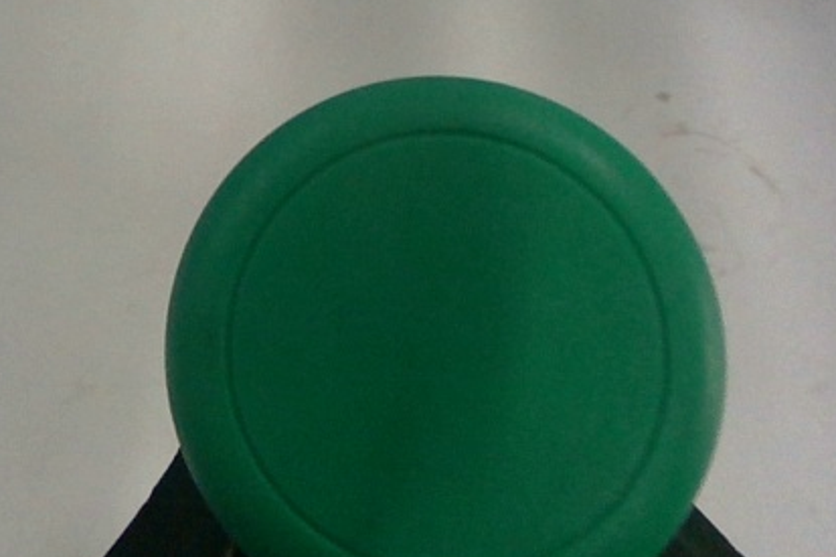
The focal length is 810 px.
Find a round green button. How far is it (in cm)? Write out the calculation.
Location: (448, 343)
Endpoints: (169, 359), (721, 359)
Size in the image = 721 - 169 = 552 px
Real size ≈ 4.3 cm
Depth = focal length * real size / size in the image = 810 * 4.3 / 552 = 6.3 cm
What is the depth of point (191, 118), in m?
0.327
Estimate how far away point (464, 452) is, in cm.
6.0
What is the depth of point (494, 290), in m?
0.062
